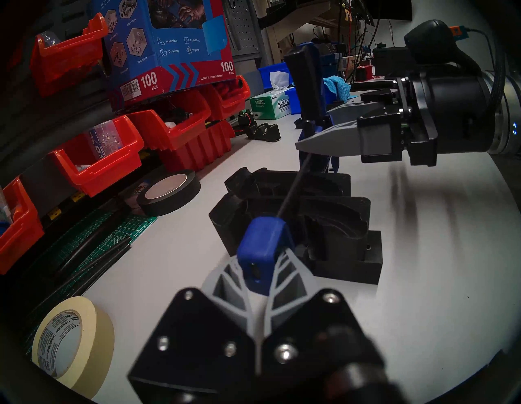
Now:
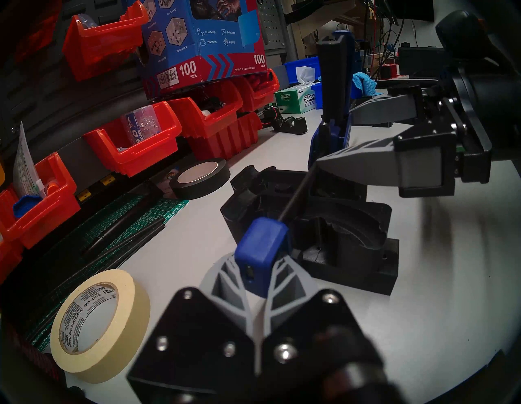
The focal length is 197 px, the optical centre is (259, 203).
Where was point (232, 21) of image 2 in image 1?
[195, 29]
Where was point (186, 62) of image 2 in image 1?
[147, 73]
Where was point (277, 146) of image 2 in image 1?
[251, 154]
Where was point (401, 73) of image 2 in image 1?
[377, 75]
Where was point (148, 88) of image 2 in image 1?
[113, 100]
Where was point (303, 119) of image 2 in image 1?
[275, 126]
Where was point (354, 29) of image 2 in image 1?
[331, 32]
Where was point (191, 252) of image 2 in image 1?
[154, 276]
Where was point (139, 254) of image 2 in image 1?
[105, 277]
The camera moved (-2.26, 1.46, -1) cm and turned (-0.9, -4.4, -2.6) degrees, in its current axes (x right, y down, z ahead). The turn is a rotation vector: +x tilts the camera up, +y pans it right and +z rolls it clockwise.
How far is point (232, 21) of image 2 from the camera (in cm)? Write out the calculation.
In image 1: (195, 29)
Lens distortion: too large to triangulate
Estimated depth: about 27.6 cm
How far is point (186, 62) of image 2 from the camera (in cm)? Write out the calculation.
In image 1: (147, 73)
Lens distortion: too large to triangulate
Estimated depth: about 26.4 cm
